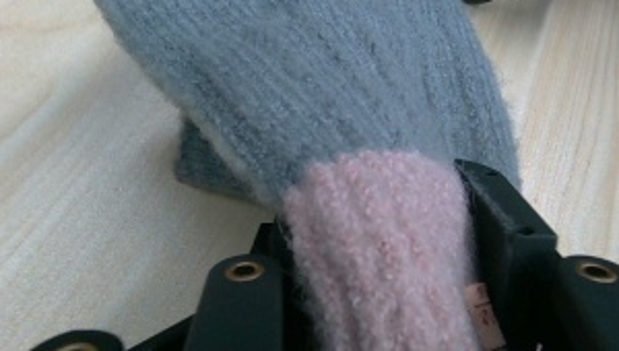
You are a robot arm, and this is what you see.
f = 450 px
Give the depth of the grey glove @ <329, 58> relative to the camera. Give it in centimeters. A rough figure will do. Measured from the camera, the grey glove @ <329, 58> is 9 cm away.
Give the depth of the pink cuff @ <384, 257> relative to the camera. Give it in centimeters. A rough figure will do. Measured from the camera, the pink cuff @ <384, 257> is 7 cm away.
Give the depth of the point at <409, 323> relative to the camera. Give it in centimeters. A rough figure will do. Measured from the camera, the point at <409, 323> is 7 cm away.
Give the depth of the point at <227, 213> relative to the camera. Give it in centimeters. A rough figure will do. Measured from the camera, the point at <227, 213> is 11 cm away.
